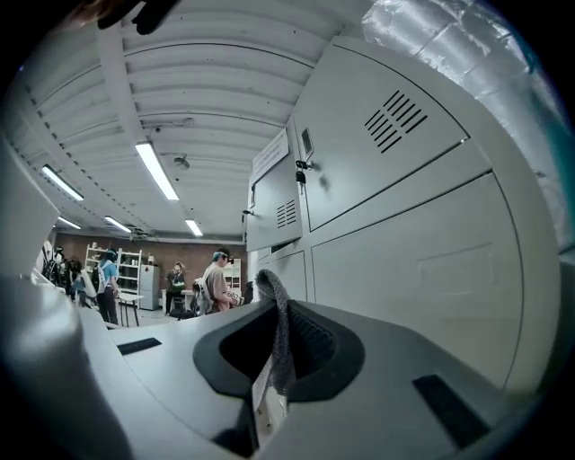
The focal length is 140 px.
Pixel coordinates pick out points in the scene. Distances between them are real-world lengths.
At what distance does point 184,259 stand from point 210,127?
442.8cm

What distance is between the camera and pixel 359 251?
0.515ft

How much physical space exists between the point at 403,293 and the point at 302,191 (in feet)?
0.91

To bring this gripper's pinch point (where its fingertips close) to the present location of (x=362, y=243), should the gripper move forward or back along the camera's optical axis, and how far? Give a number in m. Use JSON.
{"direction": "forward", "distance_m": 0.047}

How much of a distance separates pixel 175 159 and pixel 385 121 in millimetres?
1965

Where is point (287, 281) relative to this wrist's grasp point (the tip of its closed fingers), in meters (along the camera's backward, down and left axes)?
(-0.257, 0.085, -0.008)

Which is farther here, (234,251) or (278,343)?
(234,251)

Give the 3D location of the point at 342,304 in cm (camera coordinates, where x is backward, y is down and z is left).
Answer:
(-17.1, 10.3, -7.9)

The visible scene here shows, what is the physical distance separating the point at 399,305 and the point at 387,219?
0.09 meters

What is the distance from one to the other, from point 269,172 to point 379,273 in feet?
1.48

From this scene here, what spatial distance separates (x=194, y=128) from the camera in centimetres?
118.5

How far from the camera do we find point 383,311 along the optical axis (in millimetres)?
115

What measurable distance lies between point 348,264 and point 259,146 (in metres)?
1.97

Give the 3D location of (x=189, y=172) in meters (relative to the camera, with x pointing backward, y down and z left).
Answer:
(-1.839, -0.966, 1.598)

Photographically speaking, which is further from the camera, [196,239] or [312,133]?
[196,239]

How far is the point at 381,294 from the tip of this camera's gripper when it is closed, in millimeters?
110

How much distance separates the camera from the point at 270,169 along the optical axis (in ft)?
1.49

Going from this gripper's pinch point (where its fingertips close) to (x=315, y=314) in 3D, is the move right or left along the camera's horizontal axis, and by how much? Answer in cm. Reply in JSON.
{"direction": "right", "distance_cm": 2.6}

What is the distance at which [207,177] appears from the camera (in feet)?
6.69

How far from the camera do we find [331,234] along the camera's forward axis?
0.21 m

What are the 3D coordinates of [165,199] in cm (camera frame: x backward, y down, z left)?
(-236.2, -70.4, 266.2)

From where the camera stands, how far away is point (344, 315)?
73mm

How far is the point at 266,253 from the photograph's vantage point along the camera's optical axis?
604mm

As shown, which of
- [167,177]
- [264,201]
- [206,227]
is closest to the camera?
[264,201]

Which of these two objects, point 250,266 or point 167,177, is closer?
point 167,177

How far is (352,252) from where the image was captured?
0.550 feet

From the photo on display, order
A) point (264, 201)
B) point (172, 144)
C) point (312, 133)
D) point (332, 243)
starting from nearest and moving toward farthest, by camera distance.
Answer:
point (332, 243) → point (312, 133) → point (264, 201) → point (172, 144)
